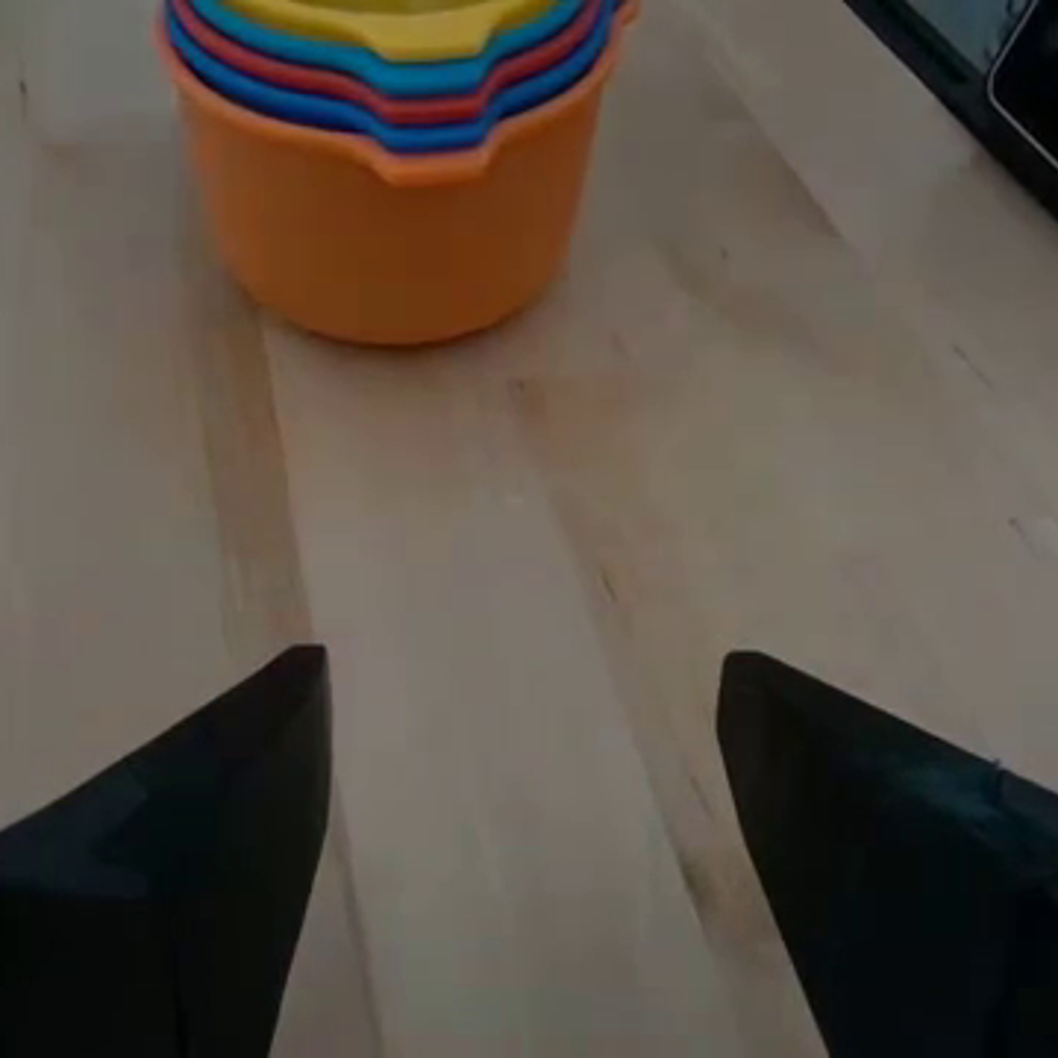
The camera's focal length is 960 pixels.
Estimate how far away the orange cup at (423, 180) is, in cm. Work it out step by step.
Actual span ≈ 7.2 cm
Endpoints: (201, 194), (585, 170)
Span in pixels = √((585 - 201)² + (194 - 170)²) = 385 px
Depth = focal length · actual span / span in pixels = 960 · 7.2 / 385 = 18.0 cm
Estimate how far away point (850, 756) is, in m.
0.079
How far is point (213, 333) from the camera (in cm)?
19.7
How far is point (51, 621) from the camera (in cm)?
15.4
